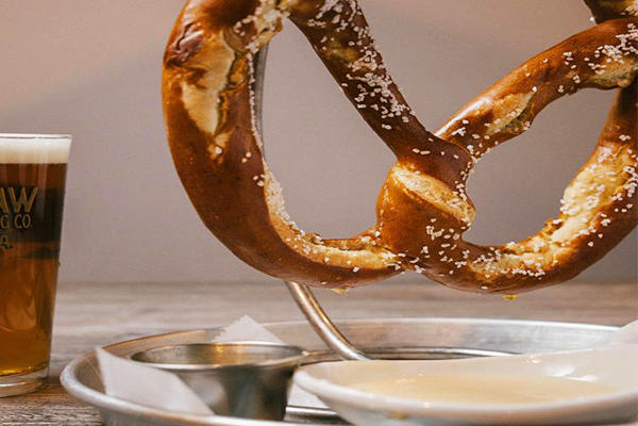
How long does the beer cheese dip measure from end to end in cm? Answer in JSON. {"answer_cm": 9.8}
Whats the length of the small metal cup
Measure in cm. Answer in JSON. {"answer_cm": 5.8}
